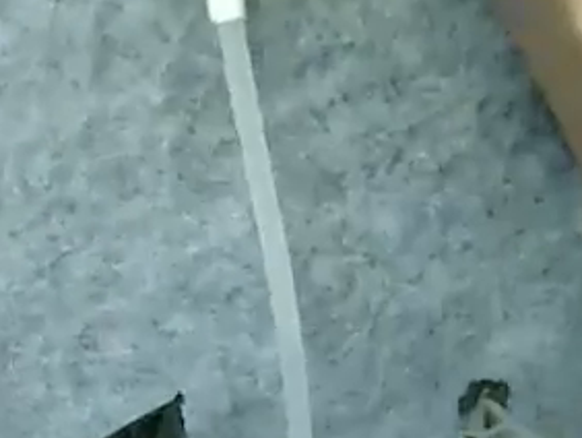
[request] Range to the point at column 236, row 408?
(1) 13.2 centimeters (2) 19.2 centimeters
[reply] (1) 13.2 centimeters
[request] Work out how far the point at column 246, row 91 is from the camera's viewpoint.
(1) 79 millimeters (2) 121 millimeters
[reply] (2) 121 millimeters
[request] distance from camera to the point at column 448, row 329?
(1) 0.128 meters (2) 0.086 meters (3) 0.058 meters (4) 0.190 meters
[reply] (1) 0.128 meters
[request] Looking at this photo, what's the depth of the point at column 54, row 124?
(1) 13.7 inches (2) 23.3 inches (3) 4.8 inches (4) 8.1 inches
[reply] (3) 4.8 inches
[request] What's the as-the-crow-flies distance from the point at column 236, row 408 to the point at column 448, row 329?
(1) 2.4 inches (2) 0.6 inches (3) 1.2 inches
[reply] (3) 1.2 inches
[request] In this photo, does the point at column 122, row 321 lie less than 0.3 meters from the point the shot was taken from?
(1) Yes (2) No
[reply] (1) Yes
